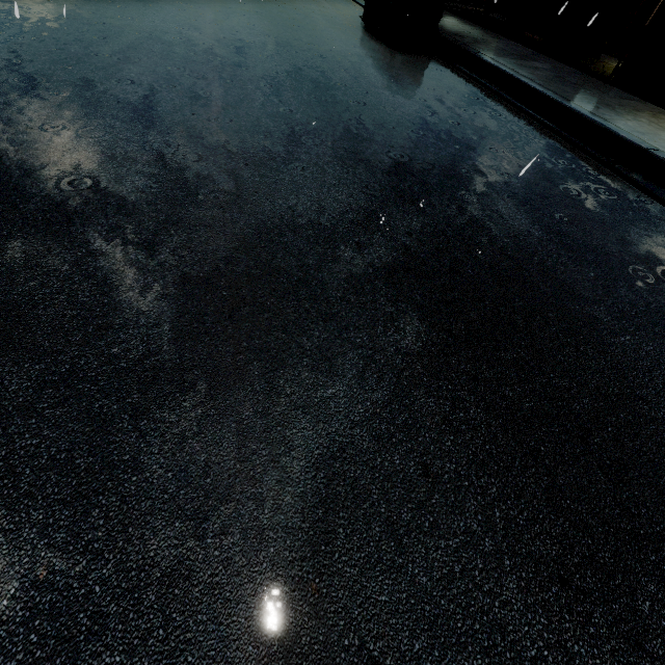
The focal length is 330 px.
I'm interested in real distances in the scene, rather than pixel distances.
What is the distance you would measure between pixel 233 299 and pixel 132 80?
4.21 metres

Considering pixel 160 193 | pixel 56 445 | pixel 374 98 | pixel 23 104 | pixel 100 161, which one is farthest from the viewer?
pixel 374 98

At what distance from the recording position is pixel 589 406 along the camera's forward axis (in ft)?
6.55

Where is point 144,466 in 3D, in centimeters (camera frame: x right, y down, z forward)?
(-82, 58, 145)

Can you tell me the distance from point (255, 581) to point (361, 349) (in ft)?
4.03

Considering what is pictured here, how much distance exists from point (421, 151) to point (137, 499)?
4489 millimetres

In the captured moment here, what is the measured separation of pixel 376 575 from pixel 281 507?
0.46 metres

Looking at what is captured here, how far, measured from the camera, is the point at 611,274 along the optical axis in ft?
9.71

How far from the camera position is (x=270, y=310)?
2127 mm

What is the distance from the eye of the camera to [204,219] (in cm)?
263

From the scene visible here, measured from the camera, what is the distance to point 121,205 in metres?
2.60

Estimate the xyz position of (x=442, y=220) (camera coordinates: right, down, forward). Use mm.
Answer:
(1036, -1056, 3143)

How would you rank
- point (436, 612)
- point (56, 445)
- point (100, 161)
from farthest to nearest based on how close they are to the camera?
point (100, 161), point (56, 445), point (436, 612)

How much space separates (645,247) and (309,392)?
3.85 meters

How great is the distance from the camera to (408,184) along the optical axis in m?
3.53

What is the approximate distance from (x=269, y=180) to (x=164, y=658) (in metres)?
3.27

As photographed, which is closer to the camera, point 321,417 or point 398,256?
point 321,417

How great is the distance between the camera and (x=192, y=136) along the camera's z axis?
3.53m

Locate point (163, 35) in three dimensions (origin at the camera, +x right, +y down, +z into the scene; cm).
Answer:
(-297, -521, 584)

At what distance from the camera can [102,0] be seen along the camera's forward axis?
22.6 ft

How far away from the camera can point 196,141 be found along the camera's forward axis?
3.46 m

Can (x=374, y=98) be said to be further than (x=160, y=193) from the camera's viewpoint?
Yes

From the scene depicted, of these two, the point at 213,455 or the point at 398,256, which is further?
the point at 398,256
